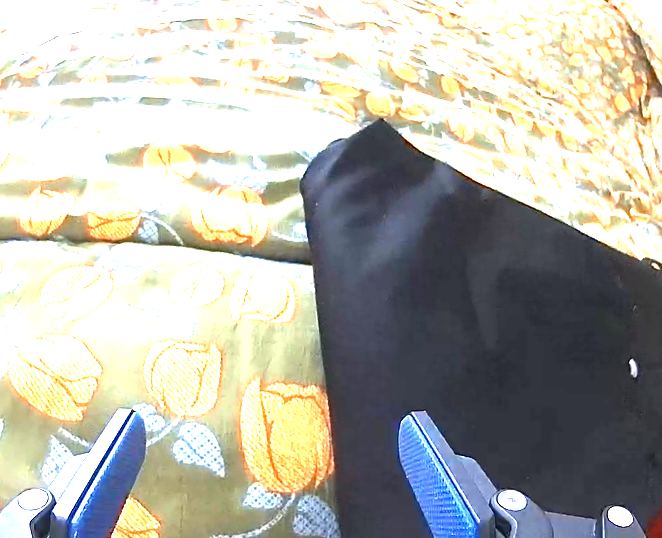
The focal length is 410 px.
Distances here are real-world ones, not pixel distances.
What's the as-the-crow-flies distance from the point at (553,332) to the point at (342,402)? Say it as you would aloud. twelve centimetres
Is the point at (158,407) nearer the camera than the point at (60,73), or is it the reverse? the point at (158,407)
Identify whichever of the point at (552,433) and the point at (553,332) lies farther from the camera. the point at (553,332)
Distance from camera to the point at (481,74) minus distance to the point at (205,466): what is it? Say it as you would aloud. fifty-three centimetres
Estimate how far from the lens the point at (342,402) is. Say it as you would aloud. seventeen centimetres
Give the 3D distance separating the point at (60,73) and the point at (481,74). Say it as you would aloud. sixty-seven centimetres
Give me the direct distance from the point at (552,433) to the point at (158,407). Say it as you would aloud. eighteen centimetres
